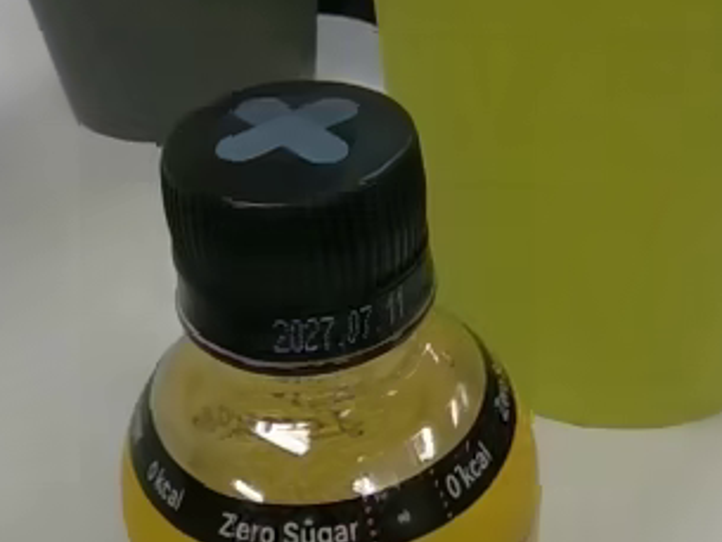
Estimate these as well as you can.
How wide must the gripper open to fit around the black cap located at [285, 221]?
2.9 cm.
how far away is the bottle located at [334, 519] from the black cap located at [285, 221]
3.8 cm.
